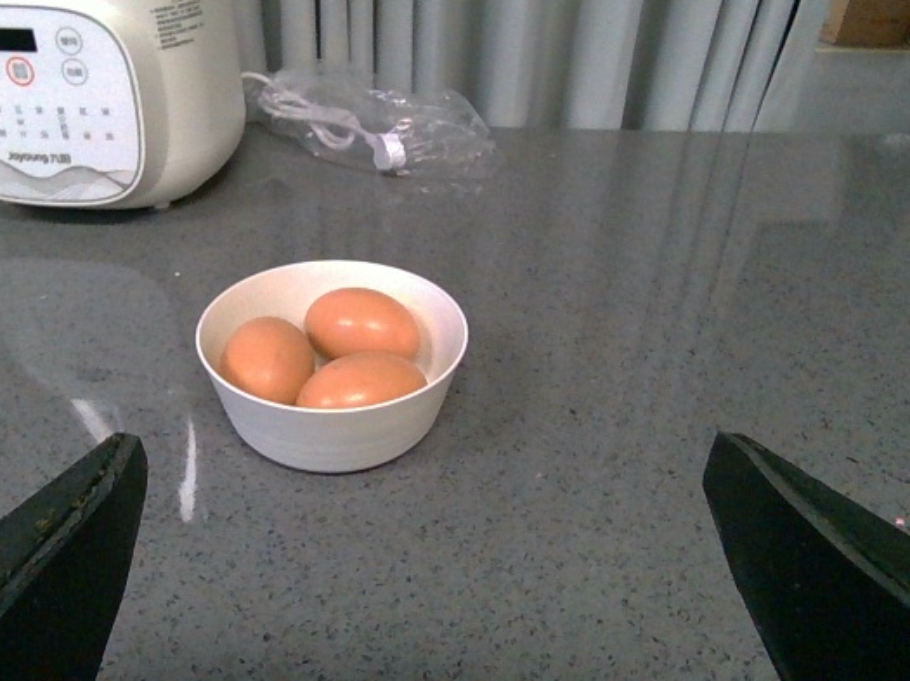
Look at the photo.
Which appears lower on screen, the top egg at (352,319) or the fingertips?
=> The fingertips are lower in the camera image.
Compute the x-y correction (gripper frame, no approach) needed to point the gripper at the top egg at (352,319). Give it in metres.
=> The in-plane displacement from the gripper axis to the top egg at (352,319) amounts to 0.01 m to the left and 0.10 m down.
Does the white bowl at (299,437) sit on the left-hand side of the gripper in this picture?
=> Yes
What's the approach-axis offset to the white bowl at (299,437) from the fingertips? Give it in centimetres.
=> 13 cm along the approach axis.
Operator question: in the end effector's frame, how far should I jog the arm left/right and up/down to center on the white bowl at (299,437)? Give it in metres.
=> Move 0.03 m to the left and 0.11 m down.
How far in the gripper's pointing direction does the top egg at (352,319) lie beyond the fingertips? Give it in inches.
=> 8 in forward.
